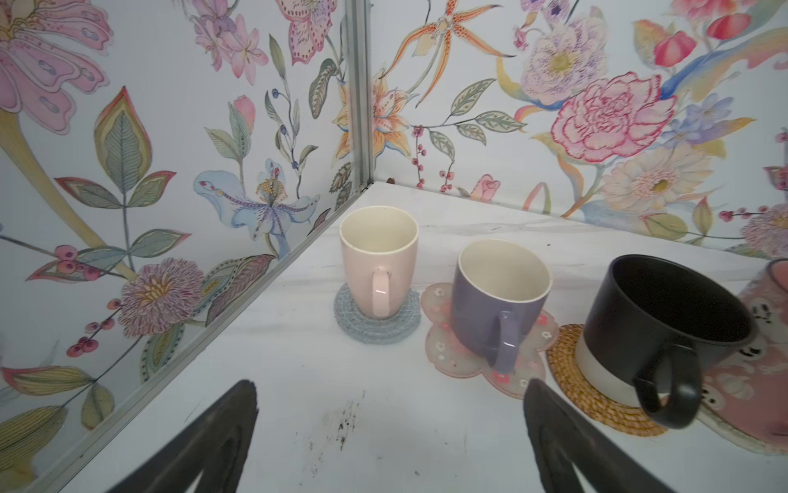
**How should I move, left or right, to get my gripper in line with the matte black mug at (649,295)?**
Right, judging by the image.

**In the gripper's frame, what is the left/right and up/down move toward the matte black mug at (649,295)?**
The alignment correction needed for the matte black mug at (649,295) in the tool frame is 9.6 in to the right and 2.8 in down.

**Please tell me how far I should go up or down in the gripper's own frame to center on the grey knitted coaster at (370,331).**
The TCP, moving up or down in the gripper's own frame to center on the grey knitted coaster at (370,331), needs to go 5.3 in down.

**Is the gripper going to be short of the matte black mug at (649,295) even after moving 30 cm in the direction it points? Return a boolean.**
False

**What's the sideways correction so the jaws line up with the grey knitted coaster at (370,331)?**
It's 0.7 in to the left.

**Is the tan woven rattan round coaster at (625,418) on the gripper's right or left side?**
Should be right.

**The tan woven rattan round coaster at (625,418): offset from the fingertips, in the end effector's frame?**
The gripper should go 8.2 in to the right, 6.0 in down and 3.5 in forward.

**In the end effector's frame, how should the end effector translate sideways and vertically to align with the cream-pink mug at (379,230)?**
To line the gripper up with the cream-pink mug at (379,230) in its own frame, it should move 0.4 in to the left and 1.8 in down.

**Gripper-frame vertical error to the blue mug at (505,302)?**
For the arm to point straight at the blue mug at (505,302), its up/down shift in the tool frame is 2.4 in down.

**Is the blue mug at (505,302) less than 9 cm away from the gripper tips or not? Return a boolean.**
False

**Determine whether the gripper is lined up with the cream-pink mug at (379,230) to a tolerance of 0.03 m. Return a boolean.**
False

